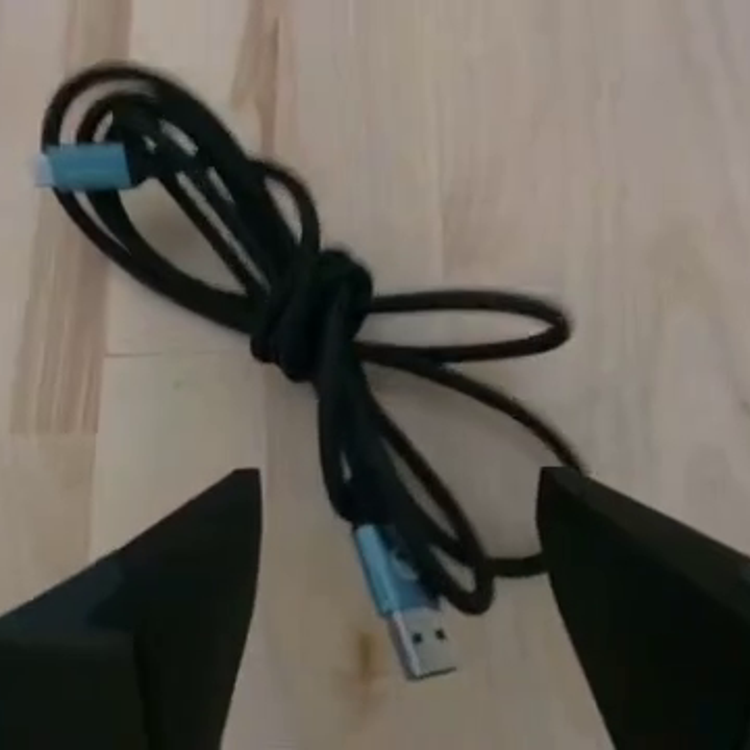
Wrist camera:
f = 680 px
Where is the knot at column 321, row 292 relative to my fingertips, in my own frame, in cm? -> Left 1.3 cm, up 2.1 cm, forward 5.3 cm.
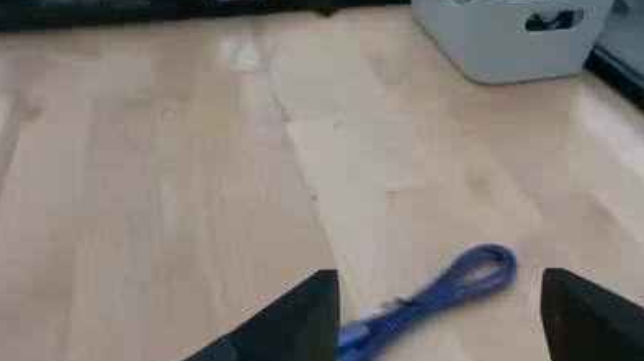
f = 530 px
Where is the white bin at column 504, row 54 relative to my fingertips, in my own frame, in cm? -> Right 8.9 cm, up 1.2 cm, forward 37.5 cm.
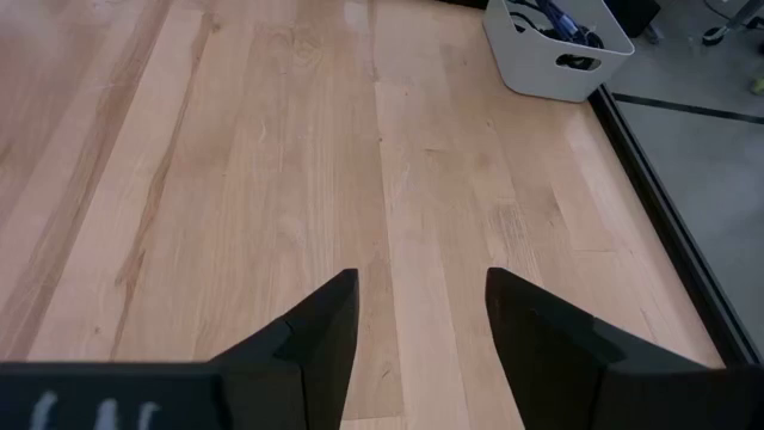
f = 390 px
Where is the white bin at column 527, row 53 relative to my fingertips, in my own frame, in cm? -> Right 15.8 cm, up 7.7 cm, forward 39.8 cm.
